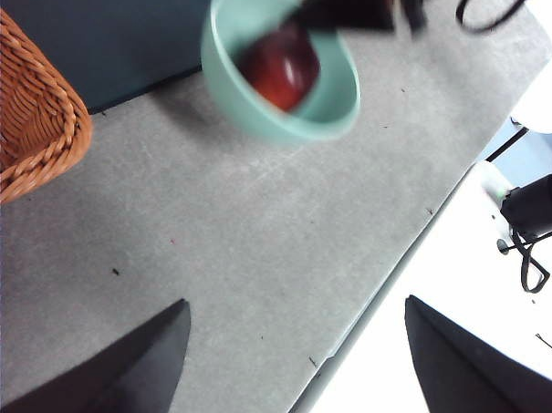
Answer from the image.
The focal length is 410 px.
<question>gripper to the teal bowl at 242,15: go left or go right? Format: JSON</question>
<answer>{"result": "left"}</answer>
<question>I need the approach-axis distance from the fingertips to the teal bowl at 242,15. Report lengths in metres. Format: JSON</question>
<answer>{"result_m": 0.243}</answer>
